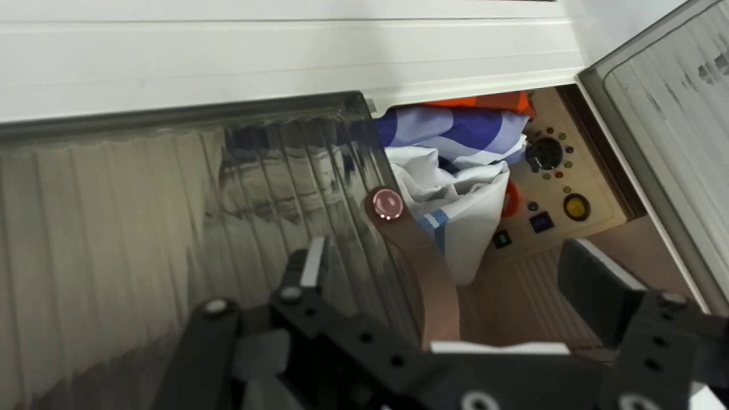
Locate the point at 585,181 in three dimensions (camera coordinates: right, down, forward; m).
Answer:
(0.170, -0.018, 0.322)

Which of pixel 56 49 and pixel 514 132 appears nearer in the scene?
pixel 56 49

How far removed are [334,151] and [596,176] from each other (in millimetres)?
218

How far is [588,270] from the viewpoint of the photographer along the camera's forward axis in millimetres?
140

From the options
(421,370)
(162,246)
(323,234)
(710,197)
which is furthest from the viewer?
(710,197)

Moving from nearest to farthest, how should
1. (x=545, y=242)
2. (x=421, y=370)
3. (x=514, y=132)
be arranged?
(x=421, y=370) < (x=514, y=132) < (x=545, y=242)

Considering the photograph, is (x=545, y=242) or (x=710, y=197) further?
(x=545, y=242)

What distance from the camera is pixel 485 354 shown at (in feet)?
0.32

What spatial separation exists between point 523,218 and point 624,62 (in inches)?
5.83

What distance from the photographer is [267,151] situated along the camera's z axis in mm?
193

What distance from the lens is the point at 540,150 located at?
13.57 inches

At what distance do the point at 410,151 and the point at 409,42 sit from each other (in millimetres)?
95

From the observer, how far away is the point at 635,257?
0.33 m

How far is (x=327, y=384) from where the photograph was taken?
0.322 feet

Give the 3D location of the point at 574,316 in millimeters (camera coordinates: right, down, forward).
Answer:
(197, 104, 392)

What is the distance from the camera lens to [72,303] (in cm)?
14.7

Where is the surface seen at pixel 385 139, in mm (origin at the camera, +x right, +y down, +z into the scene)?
(14, -45, 286)

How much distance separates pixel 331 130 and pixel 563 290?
0.409 feet

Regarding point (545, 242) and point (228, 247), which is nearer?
point (228, 247)

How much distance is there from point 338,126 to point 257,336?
12.3 centimetres

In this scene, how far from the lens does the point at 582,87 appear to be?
301 mm

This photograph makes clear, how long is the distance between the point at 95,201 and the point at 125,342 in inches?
2.15

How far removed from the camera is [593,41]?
31.3 centimetres
